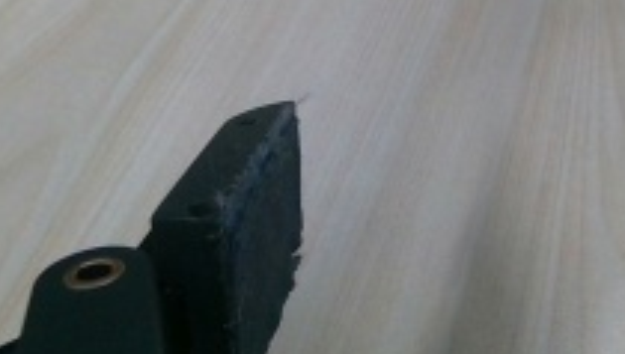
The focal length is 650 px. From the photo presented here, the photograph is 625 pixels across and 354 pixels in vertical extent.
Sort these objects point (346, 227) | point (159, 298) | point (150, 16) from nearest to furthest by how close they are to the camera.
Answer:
1. point (159, 298)
2. point (346, 227)
3. point (150, 16)

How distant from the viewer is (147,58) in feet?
0.729

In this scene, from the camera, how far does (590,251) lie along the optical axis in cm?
16.5

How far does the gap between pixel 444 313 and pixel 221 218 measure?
10.2cm

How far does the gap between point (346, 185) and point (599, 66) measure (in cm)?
9.1

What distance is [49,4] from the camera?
242 mm

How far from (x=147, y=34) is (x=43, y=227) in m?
0.073

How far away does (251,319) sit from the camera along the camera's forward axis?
0.275 feet

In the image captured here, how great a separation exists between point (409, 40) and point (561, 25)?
0.053 m

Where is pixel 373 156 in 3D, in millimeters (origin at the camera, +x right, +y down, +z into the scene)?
(18, -6, 190)

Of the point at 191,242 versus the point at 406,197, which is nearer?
the point at 191,242

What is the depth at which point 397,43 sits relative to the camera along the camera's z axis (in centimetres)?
21.2

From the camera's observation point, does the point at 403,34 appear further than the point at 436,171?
Yes

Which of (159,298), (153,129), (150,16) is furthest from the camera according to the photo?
(150,16)

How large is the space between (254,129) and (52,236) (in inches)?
4.55

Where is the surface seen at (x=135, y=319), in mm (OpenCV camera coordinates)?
(-16, 13, 67)

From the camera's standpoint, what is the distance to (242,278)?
3.15 inches

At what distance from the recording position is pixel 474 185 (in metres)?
0.180

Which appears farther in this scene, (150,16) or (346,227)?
(150,16)

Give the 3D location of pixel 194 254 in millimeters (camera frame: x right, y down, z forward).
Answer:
(-13, 8, 76)

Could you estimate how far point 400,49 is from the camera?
211 millimetres

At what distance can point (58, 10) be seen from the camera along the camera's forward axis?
240 mm

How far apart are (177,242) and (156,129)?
0.135 m
